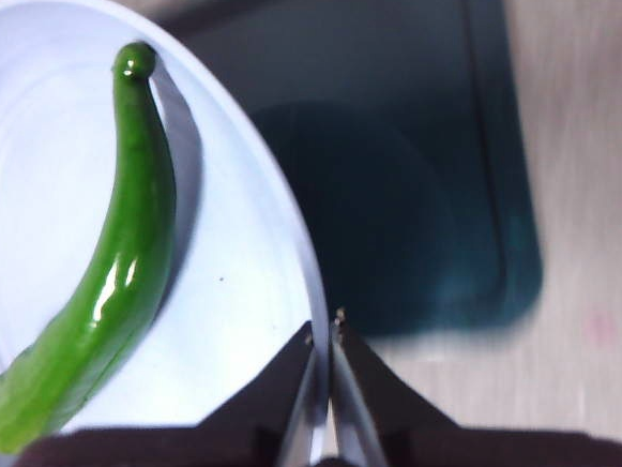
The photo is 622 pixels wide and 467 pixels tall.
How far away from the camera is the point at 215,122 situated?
0.142m

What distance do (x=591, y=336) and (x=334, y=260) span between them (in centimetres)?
10.2

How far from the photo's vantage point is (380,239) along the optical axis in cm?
20.0

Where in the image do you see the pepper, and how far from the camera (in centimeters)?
[111, 274], 14.7 centimeters

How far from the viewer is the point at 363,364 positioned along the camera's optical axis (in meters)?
0.102

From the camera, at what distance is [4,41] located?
0.509ft

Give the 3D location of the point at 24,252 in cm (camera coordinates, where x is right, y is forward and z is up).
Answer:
(-11.0, 18.9, -0.7)

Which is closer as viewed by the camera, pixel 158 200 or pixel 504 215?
pixel 158 200

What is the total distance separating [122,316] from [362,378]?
3.51 inches

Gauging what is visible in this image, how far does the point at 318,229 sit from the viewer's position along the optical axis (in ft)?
0.695

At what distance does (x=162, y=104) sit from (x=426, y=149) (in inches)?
3.90

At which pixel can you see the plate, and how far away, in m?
(240, 252), 0.151 m

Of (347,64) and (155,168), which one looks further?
(347,64)

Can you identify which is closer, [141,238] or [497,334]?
[141,238]

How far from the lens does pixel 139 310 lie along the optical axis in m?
0.155

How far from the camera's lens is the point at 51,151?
0.175m

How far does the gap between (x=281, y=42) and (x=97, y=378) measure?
153mm

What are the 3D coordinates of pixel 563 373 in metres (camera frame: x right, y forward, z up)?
(0.094, 0.176, -0.052)

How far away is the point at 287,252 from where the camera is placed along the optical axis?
0.142 metres
